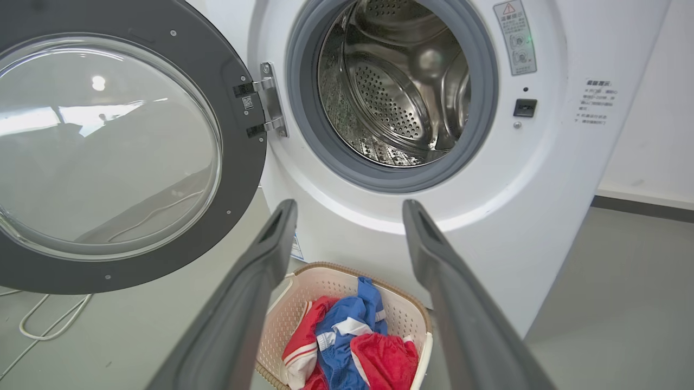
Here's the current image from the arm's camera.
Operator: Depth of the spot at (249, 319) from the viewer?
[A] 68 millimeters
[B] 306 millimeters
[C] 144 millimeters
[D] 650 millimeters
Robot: [A] 68 millimeters
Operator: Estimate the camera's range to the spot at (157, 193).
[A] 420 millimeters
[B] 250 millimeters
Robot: [A] 420 millimeters
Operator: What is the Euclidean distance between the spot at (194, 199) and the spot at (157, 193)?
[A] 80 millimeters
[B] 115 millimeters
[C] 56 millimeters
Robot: [C] 56 millimeters
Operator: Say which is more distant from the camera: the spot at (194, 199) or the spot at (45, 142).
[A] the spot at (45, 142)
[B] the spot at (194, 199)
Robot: [B] the spot at (194, 199)
